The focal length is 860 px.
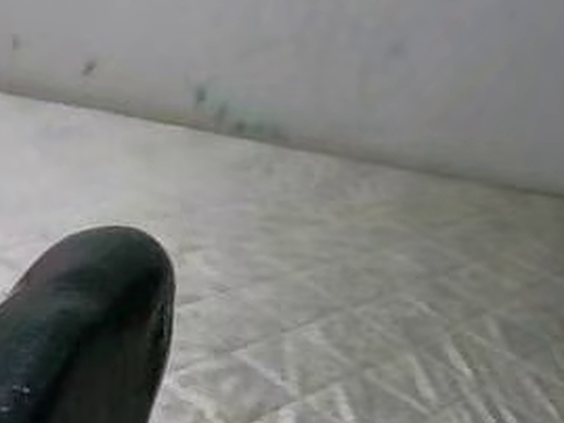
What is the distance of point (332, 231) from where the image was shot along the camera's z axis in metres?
1.20

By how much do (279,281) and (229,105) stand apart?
51.6 centimetres

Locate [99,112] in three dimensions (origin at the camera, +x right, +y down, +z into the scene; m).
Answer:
(-0.291, -0.160, 1.429)

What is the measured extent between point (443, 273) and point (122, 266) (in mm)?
1086

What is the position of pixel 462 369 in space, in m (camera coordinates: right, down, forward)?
(0.201, 0.177, 0.933)

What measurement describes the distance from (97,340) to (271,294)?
92.5 cm

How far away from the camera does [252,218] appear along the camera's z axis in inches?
46.56

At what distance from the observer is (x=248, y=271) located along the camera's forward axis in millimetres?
1046

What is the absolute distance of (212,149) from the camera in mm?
1389

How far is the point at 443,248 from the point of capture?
122.3 centimetres

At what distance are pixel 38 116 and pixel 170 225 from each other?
37.3 cm

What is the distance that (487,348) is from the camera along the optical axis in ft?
3.24

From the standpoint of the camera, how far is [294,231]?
46.22 inches

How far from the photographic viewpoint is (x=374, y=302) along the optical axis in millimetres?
1036

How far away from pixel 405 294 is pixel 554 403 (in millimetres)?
243

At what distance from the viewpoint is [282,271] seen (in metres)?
1.06

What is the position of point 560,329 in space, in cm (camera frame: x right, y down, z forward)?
(35.9, 15.3, 106.3)

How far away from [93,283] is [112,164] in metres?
1.19
